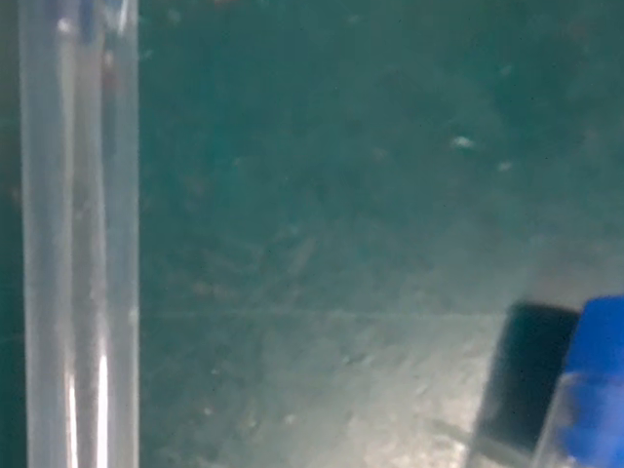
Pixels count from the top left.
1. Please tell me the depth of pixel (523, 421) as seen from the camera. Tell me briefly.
The depth is 105 mm.
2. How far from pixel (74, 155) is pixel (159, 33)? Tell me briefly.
I get 20 mm.
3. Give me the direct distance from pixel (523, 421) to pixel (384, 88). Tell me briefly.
About 47 mm.
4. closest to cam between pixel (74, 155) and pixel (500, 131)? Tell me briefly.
Pixel (74, 155), I think.
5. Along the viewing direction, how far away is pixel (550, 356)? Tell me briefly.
107 mm from the camera.
